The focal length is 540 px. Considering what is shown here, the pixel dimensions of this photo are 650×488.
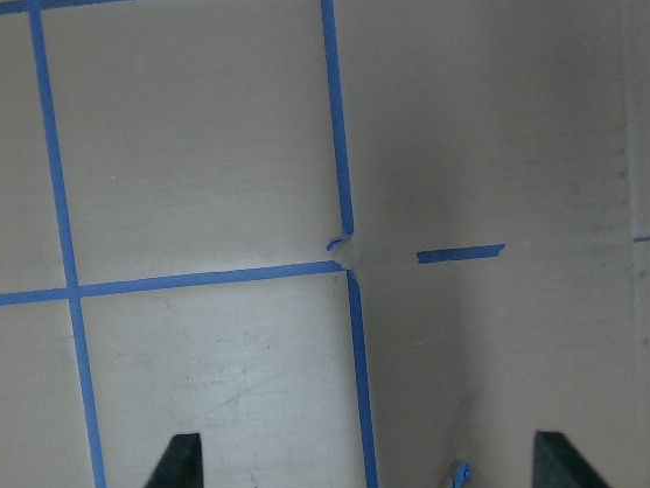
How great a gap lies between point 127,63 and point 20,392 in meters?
0.307

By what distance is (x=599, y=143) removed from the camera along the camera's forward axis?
452 millimetres

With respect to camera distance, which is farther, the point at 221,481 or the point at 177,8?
the point at 221,481

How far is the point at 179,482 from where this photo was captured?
0.124 metres

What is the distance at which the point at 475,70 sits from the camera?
0.450 metres

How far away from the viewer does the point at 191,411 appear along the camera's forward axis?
1.588 feet

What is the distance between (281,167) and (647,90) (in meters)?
0.313

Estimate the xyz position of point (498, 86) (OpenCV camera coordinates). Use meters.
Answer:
(0.146, -0.132, 0.450)

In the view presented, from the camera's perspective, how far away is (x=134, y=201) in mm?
468

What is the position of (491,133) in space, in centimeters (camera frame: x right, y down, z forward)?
(14.1, -9.3, 45.4)

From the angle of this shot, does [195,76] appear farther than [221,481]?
No

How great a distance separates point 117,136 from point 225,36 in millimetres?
125

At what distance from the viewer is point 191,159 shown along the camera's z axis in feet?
1.520

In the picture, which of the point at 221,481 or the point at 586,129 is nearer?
the point at 586,129

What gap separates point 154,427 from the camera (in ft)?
1.596

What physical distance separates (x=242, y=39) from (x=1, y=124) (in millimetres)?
219

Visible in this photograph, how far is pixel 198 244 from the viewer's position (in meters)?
0.470

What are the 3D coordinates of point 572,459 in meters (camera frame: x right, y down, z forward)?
(0.058, 0.051, 0.126)

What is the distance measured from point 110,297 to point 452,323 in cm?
30.0

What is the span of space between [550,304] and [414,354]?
0.409 ft

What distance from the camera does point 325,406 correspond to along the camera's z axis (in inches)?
18.92
